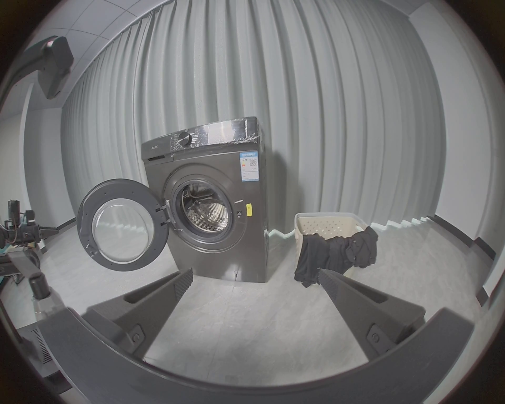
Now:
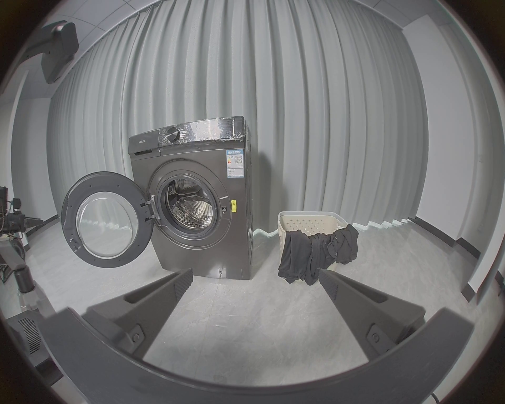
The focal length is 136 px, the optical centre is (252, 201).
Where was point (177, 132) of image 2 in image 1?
[188, 137]
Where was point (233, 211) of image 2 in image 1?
[249, 215]
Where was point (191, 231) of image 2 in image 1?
[207, 235]
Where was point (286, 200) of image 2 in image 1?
[303, 200]
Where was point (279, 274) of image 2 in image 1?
[295, 278]
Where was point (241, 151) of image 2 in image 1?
[255, 153]
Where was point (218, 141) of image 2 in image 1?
[231, 143]
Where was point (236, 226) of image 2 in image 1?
[251, 230]
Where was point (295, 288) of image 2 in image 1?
[311, 293]
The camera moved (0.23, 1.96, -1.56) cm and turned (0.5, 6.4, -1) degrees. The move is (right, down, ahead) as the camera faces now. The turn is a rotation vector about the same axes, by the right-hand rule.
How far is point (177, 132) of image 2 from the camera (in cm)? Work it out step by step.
Same point in image 1: (188, 137)
Lens distortion: too large to triangulate
Estimated depth ≈ 47.2 cm
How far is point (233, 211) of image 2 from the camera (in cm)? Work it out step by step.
Same point in image 1: (249, 215)
Lens distortion: small
Corrected for the turn = (249, 215) rotated by (-0.5, -6.4, 1) degrees = (233, 216)
Shift in y = 216 - 211 = 5 px, too small to triangulate
Estimated depth ≈ 58.7 cm
